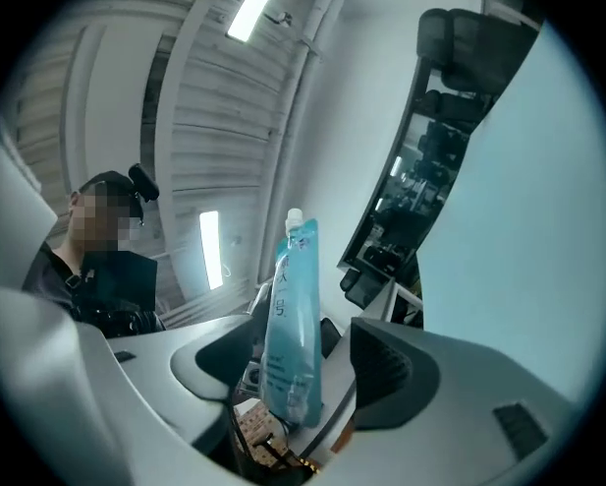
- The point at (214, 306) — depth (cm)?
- 225 cm
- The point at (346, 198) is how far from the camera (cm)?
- 193 cm
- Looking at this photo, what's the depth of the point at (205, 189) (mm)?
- 1635 mm
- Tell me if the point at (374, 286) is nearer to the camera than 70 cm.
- nope
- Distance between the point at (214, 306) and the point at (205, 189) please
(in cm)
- 192 cm
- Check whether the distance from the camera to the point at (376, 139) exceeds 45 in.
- yep
